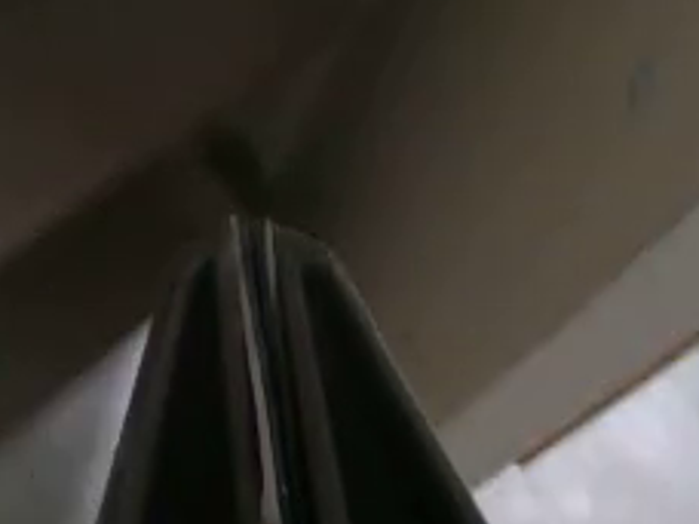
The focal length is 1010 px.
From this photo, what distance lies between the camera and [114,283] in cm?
72.5

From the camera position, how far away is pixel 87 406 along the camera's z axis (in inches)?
31.24

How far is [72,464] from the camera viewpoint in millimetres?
761

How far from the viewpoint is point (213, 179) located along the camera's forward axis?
69.3 cm

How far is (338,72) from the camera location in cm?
57.7

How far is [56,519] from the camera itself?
2.405 feet
